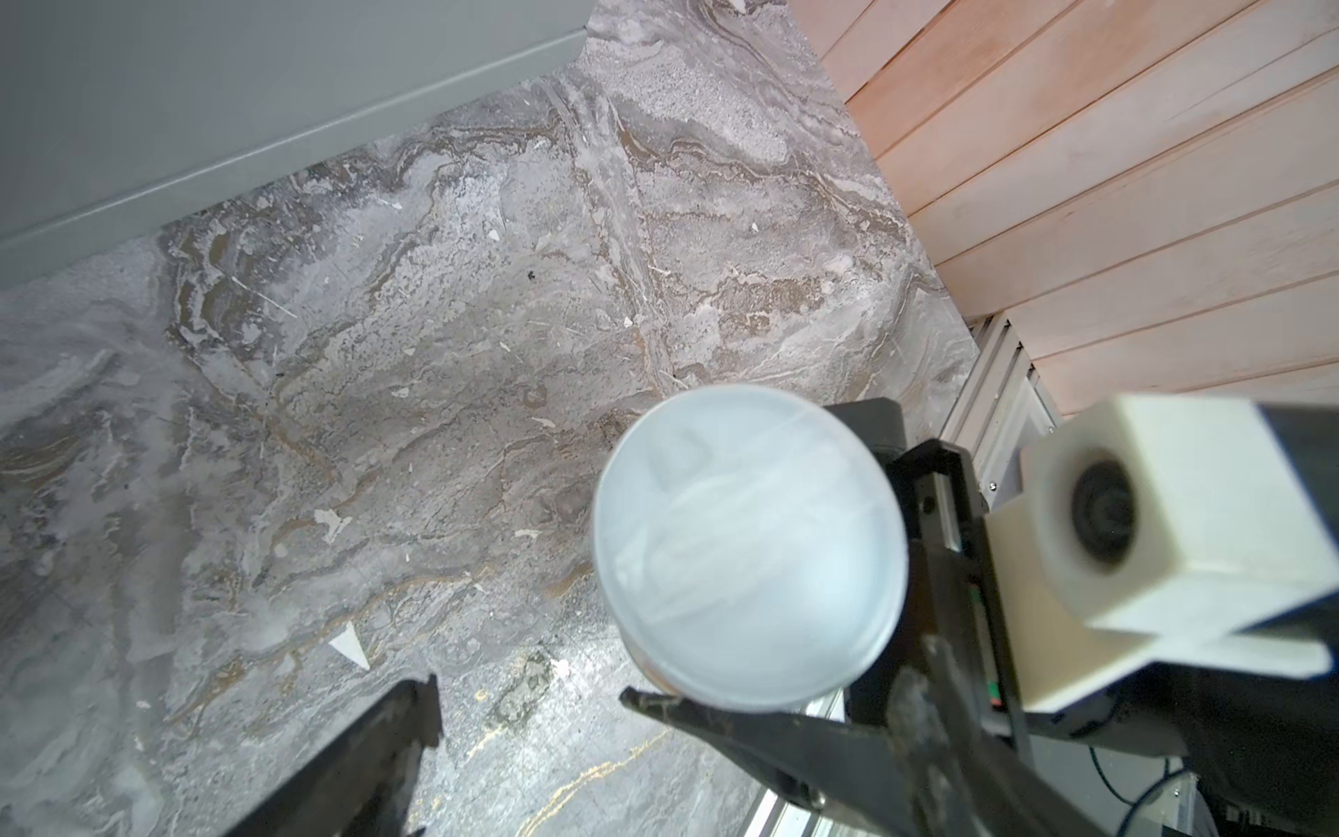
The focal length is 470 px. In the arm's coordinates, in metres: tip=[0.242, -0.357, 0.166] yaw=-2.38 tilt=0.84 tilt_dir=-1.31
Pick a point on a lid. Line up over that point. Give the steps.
Lid: at (751, 542)
Going straight down, the gripper lands at: (497, 618)
Offset right in the picture ~ 0.024 m
Offset up in the picture ~ 0.030 m
Picture right, in the arm's axes = (cos(yaw), sin(yaw)) = (cos(-2.38), sin(-2.38)) = (-0.724, -0.690)
Picture up, in the arm's axes = (-sin(yaw), cos(yaw)) = (0.690, -0.724)
Move = offset right * picture right + offset up * picture up = 0.024 * (-0.724, -0.690) + 0.030 * (0.690, -0.724) = (0.003, -0.038) m
New position = tip + move = (0.242, -0.357) + (0.003, -0.038) = (0.245, -0.395) m
Length of the move = sqrt(0.003**2 + (-0.038)**2) = 0.038 m
Lined up before the move (within 0.02 m)? 0.038 >= 0.02, so no
